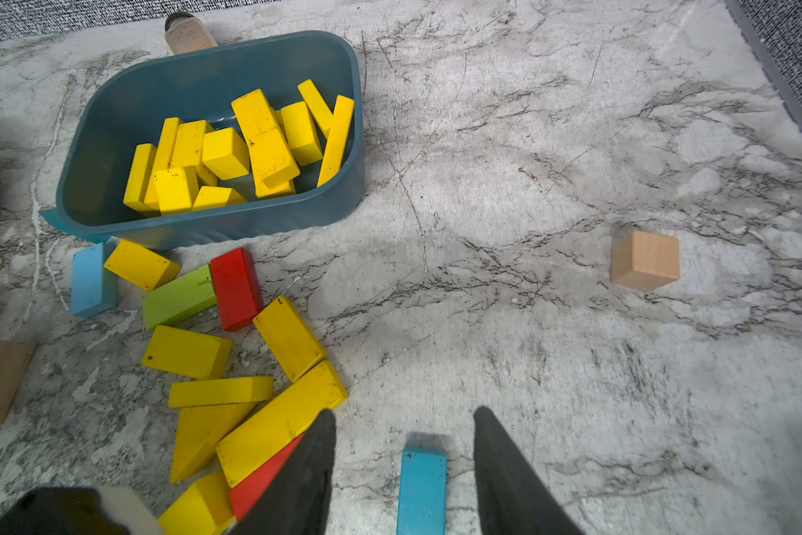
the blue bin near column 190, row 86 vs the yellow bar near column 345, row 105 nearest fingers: the yellow bar
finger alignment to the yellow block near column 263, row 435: 9.9 cm left, 11.1 cm down
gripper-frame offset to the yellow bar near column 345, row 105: 5.1 cm left, 7.9 cm up, 21.3 cm forward
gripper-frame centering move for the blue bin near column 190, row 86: 21.7 cm left, 9.3 cm up
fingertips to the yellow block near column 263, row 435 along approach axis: 7.4 cm
